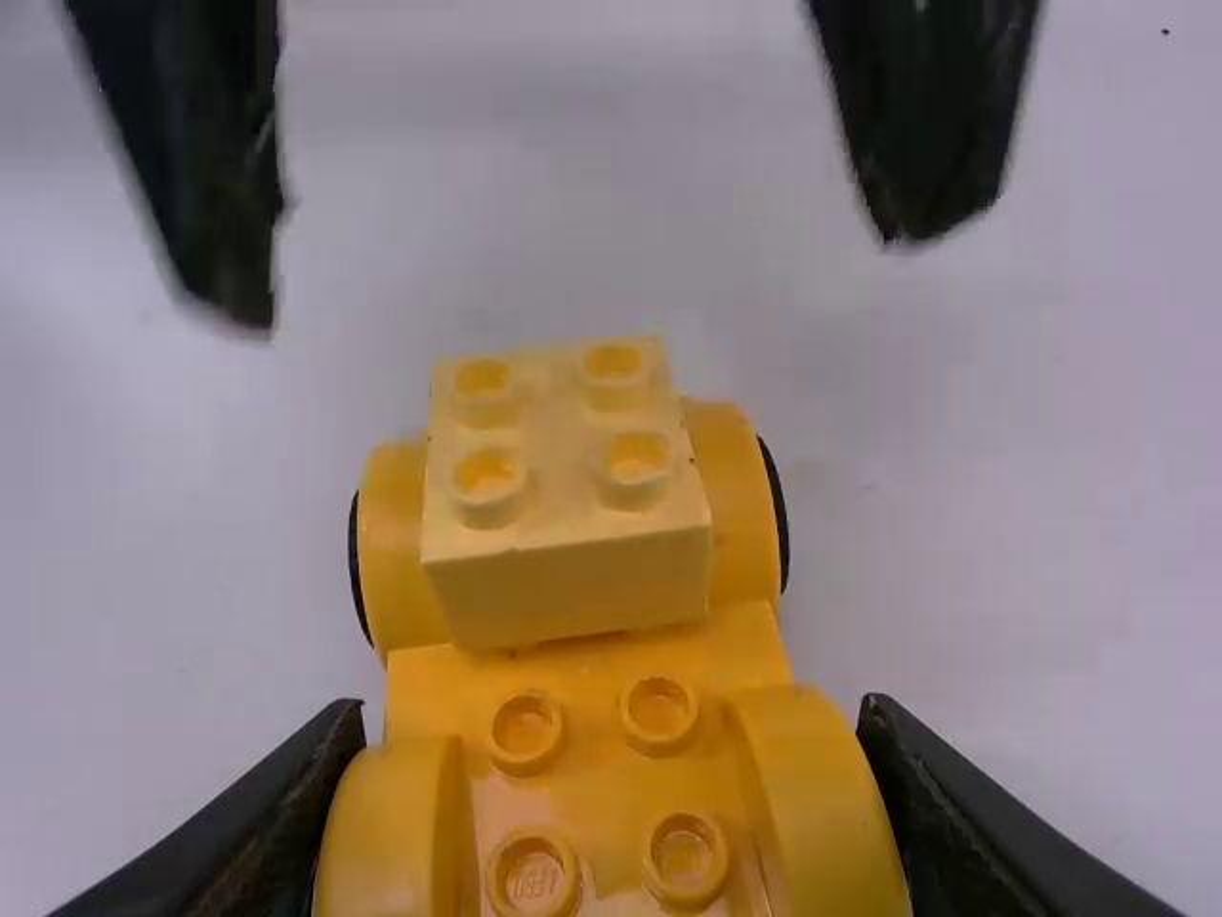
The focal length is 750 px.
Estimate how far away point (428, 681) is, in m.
0.094
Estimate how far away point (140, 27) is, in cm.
6.0
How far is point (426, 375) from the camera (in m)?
0.165
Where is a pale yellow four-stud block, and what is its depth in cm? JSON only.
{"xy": [568, 575], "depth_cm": 8.5}
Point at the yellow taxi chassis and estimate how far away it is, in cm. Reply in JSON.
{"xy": [583, 669], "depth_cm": 9.3}
